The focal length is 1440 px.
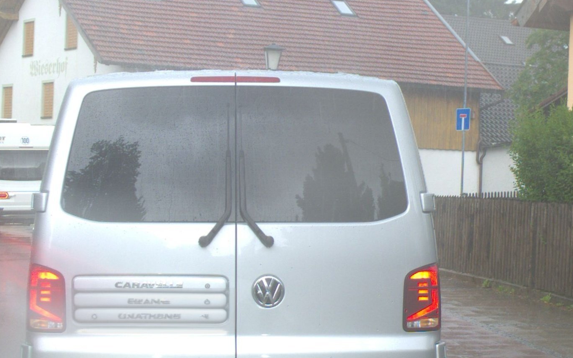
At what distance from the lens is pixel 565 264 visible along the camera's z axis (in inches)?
623

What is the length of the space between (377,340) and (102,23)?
41196 millimetres

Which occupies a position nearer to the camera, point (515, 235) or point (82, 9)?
point (515, 235)

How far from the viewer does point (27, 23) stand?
53.5 metres

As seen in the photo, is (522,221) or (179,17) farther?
(179,17)

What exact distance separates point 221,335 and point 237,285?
0.76ft

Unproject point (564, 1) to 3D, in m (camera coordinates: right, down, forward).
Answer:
(4.21, -2.66, 21.88)

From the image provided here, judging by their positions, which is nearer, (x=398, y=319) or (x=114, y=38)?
(x=398, y=319)

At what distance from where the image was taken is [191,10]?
161ft

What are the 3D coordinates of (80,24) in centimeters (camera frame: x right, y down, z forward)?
(-707, -526, 4942)

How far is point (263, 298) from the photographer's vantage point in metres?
5.89

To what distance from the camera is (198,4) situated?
49814 mm

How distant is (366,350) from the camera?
19.6ft

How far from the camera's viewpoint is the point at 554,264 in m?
16.2

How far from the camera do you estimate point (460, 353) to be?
5905 millimetres

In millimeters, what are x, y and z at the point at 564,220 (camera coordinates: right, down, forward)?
(3090, 460, 16034)

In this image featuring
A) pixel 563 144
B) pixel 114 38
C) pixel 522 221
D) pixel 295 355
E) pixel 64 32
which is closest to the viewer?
pixel 295 355

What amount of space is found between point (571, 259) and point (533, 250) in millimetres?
1271

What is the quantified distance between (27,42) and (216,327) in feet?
160

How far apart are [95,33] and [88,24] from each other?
0.93 m

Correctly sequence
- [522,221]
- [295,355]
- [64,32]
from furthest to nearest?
[64,32] → [522,221] → [295,355]

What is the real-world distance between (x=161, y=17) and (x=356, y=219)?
4276 centimetres

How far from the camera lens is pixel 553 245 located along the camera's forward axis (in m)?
16.2
